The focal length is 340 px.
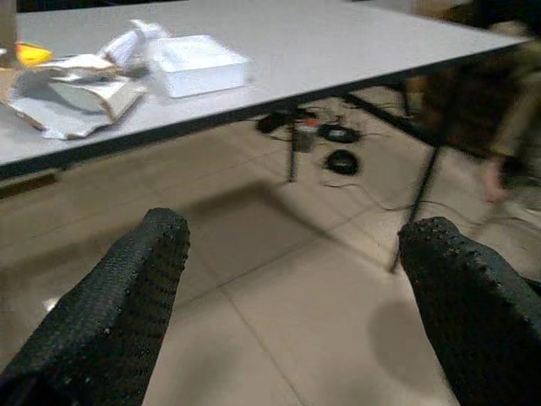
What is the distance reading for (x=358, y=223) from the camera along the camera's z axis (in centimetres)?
110.2

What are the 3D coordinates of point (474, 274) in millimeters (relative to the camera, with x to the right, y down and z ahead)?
(43, 16, 70)

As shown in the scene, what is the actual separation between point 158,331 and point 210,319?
840mm

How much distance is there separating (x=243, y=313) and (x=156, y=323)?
0.840 m

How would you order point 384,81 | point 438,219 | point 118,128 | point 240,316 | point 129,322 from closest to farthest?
point 129,322, point 438,219, point 118,128, point 384,81, point 240,316

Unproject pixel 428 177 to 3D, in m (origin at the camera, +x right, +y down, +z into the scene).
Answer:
(0.374, -0.051, 0.783)

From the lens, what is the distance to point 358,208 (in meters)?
1.159

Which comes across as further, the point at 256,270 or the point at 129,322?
the point at 256,270

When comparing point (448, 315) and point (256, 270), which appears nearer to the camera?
point (448, 315)

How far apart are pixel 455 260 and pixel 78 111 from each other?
1.085 feet

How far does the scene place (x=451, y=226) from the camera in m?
0.087

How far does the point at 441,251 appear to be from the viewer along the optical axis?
81 mm

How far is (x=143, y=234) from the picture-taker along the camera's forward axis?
0.080 meters

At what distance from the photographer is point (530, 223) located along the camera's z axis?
1.081 metres

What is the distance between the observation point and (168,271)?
0.085m

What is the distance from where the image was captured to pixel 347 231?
1.077 metres

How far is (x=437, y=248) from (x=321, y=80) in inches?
14.90

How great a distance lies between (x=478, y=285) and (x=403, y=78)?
47.0 cm

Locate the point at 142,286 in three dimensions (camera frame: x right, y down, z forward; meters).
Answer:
(-0.025, 0.017, 0.068)

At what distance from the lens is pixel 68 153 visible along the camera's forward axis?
0.295m

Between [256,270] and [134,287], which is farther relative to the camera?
[256,270]

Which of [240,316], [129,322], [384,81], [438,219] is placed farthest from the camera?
[240,316]
